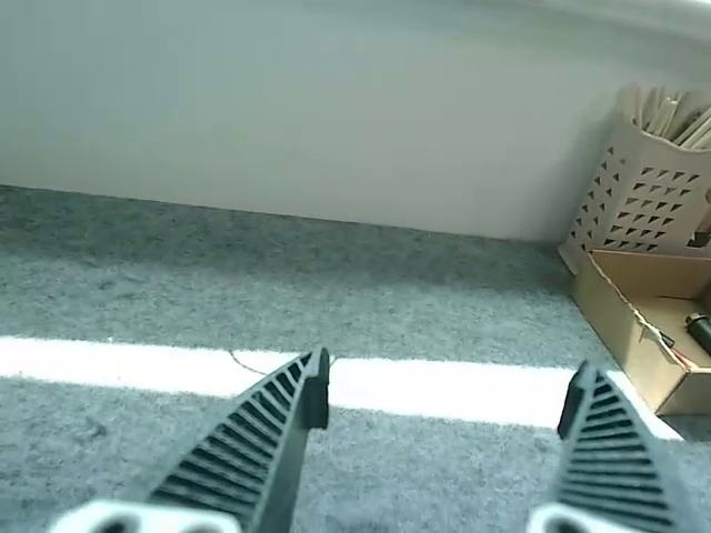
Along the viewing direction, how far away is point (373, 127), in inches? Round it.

In this image, the depth of point (373, 127) is roughly 19 inches.

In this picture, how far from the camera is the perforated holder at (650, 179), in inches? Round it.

The perforated holder at (650, 179) is at a depth of 19 inches.

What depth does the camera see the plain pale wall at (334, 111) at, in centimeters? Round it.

The estimated depth of the plain pale wall at (334, 111) from the camera is 46 centimeters.

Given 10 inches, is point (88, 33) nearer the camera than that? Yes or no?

No

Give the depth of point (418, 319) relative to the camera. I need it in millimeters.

The distance between the lens and point (418, 319) is 413 millimeters.

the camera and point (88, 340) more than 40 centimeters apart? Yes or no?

No

